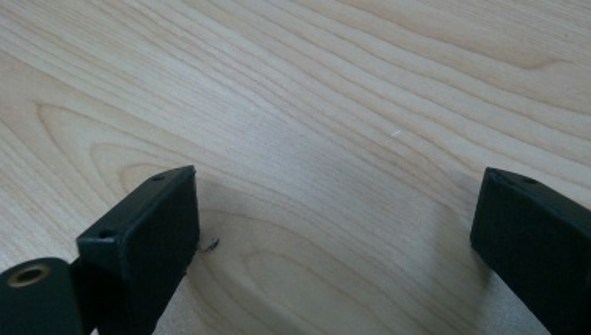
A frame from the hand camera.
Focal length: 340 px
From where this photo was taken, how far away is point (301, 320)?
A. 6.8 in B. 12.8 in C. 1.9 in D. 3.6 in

D

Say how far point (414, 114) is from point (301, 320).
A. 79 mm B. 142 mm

A

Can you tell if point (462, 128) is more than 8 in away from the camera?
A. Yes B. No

B

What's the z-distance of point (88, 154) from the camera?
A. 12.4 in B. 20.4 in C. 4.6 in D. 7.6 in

C

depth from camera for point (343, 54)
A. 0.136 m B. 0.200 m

A

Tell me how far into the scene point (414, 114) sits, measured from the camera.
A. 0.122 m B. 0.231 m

A

